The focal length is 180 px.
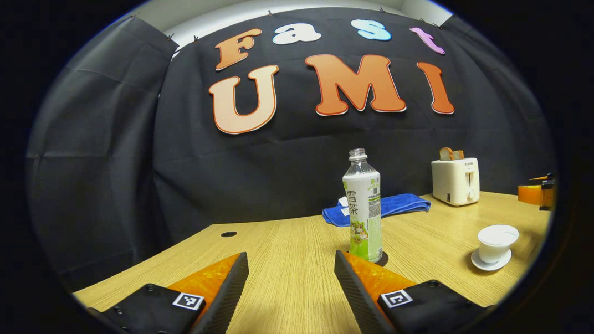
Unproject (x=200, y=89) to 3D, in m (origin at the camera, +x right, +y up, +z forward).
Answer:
(-0.506, 0.488, 0.770)

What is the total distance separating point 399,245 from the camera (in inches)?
12.41

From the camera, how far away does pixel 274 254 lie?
0.377 m

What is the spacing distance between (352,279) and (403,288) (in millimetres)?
38

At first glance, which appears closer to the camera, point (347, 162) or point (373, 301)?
point (373, 301)

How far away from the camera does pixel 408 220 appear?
17.91 inches

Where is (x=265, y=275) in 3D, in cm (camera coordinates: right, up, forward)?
(-5.9, -23.7, 27.8)

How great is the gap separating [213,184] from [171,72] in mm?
890

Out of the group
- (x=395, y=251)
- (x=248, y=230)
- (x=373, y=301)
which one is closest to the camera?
(x=373, y=301)

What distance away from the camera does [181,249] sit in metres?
0.404

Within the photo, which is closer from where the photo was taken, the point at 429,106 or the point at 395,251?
the point at 395,251

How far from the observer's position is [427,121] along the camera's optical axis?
2.093 feet

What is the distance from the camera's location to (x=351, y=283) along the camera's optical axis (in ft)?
0.308

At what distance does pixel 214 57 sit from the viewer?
0.766 meters

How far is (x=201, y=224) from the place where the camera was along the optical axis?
74.8cm

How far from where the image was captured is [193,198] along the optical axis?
0.751 metres

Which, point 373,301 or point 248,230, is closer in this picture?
point 373,301

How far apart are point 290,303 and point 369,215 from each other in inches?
8.10

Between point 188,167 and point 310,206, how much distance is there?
0.620 m

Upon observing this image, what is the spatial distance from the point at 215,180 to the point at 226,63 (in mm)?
705

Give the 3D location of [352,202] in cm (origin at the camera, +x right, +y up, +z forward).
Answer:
(9.6, -6.7, 28.6)

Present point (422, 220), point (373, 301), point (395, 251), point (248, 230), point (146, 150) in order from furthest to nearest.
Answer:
point (146, 150)
point (248, 230)
point (422, 220)
point (395, 251)
point (373, 301)

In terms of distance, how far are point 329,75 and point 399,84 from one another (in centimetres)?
32.9
